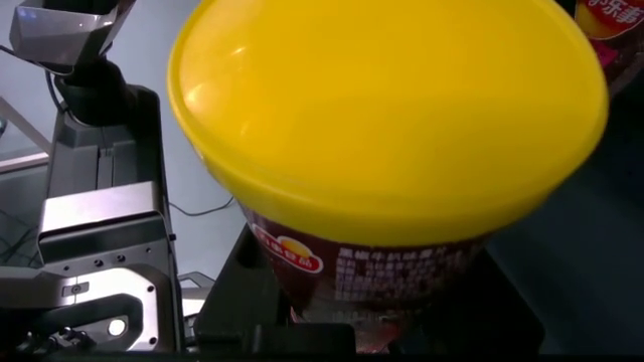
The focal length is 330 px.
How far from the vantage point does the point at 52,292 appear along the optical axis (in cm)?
37.9

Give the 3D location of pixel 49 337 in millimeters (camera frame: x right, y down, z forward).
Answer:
(-304, 178, 366)

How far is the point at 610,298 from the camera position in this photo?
10.35 inches

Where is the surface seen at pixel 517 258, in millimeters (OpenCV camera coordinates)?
(168, 68, 278)

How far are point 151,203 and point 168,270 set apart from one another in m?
0.10

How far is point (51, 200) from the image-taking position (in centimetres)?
42.6

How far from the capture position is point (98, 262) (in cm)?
41.6

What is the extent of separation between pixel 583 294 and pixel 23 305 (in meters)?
0.54

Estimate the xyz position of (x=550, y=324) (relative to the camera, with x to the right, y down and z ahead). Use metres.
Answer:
(0.177, 0.112, 0.251)

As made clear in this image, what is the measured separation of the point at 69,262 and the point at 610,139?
61.3 centimetres

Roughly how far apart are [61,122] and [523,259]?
2.039ft

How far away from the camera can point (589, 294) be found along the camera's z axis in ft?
0.87

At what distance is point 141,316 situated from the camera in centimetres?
37.8

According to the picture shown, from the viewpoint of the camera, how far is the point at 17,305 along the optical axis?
346 mm

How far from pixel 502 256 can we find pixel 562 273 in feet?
0.16

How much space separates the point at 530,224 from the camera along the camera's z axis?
11.63 inches

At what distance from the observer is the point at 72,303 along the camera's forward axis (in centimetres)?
37.3

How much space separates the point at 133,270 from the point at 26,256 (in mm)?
1068
